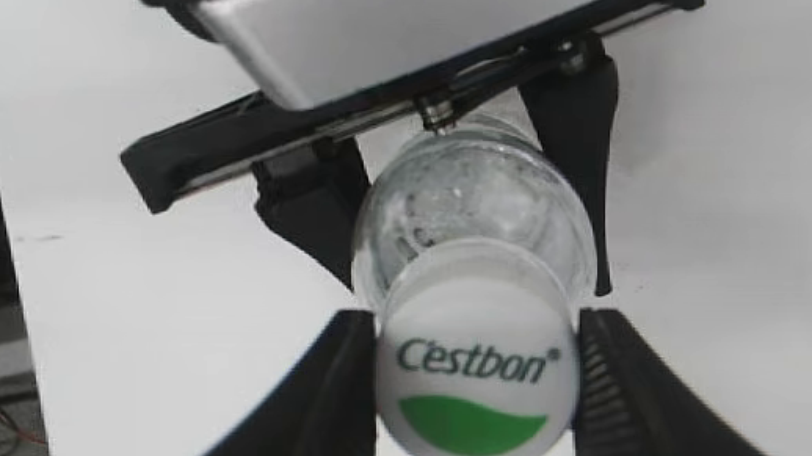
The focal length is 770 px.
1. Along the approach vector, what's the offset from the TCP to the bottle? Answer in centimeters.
1.0 cm from the fingertips.
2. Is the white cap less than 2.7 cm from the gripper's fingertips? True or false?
true
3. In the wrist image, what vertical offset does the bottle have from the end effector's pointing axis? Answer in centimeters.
It's 1.6 cm up.
